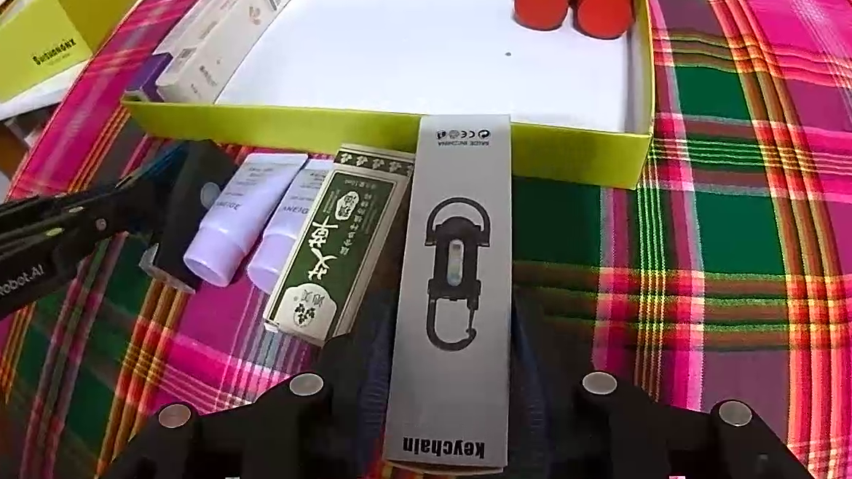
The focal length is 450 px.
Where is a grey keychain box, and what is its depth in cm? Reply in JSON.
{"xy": [451, 346], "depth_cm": 10.5}
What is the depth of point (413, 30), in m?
0.24
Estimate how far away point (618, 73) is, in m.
0.20
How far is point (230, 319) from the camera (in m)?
0.16
